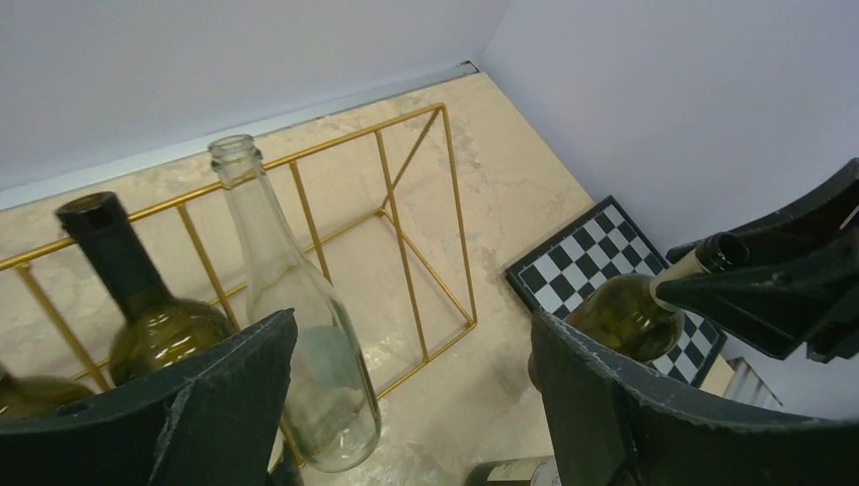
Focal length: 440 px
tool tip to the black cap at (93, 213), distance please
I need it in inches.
7.6 in in a straight line.
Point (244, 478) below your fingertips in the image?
Yes.
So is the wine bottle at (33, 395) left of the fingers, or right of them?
Should be left.
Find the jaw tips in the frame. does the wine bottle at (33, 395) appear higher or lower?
The wine bottle at (33, 395) is lower in the frame.
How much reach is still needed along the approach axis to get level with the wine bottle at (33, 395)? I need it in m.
0.017 m ahead.
